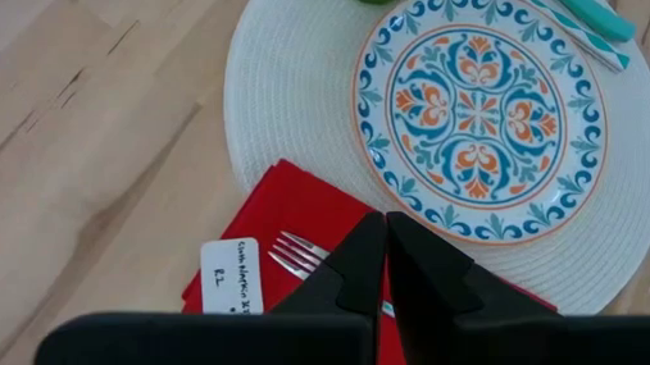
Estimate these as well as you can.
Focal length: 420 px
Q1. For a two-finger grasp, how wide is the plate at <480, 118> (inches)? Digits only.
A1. 8.0

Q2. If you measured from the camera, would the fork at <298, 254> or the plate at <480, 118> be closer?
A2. fork

